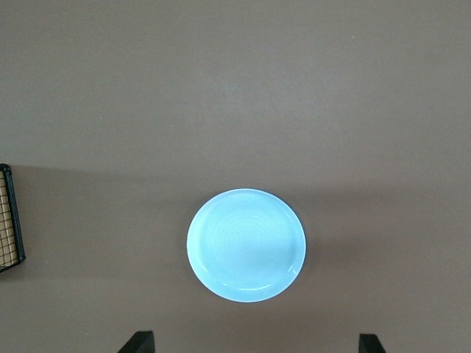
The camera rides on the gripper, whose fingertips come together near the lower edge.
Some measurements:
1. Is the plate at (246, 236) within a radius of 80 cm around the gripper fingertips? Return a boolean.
true
